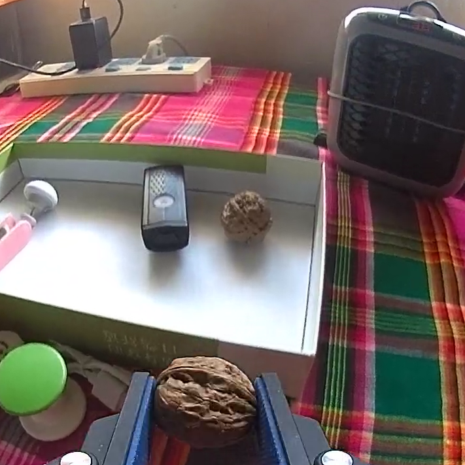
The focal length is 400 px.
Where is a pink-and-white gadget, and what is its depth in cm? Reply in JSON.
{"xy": [1, 244], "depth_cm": 22.7}
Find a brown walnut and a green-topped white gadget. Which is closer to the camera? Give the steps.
Brown walnut: pixel (205, 401), depth ≈ 10.3 cm
Green-topped white gadget: pixel (31, 378), depth ≈ 14.8 cm
Comparison: 10.3 < 14.8
Closer to the camera: brown walnut
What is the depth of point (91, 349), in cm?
18.1
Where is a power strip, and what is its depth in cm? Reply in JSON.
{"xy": [116, 76], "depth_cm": 43.0}
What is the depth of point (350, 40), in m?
0.226
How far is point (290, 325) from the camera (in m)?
0.196
